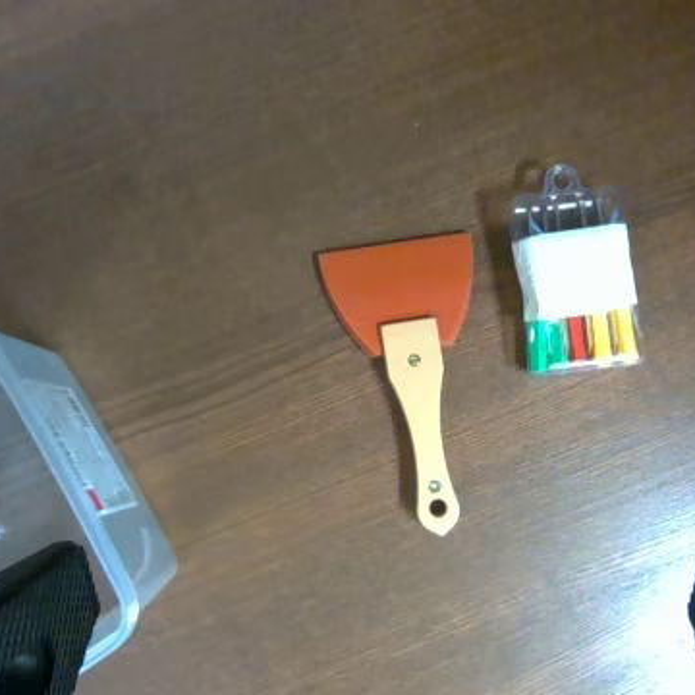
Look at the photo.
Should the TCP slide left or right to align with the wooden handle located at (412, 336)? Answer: Right, that's it.
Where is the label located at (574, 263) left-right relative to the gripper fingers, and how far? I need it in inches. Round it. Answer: 4 inches to the right to line up with the label located at (574, 263).
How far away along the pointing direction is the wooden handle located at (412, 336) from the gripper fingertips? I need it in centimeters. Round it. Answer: Looks like 28 centimeters.
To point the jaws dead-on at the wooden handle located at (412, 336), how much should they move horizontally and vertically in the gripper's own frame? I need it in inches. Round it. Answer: The alignment correction needed for the wooden handle located at (412, 336) in the tool frame is 1 inch to the right and 3 inches down.
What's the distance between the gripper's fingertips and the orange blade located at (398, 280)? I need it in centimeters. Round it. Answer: I estimate 31 centimeters.
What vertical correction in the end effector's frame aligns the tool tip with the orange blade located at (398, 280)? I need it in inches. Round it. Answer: The up/down offset of the orange blade located at (398, 280) from the tool axis, in the gripper frame, is 2 inches down.
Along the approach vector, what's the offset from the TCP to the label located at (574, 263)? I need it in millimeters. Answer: Looks like 285 millimeters.
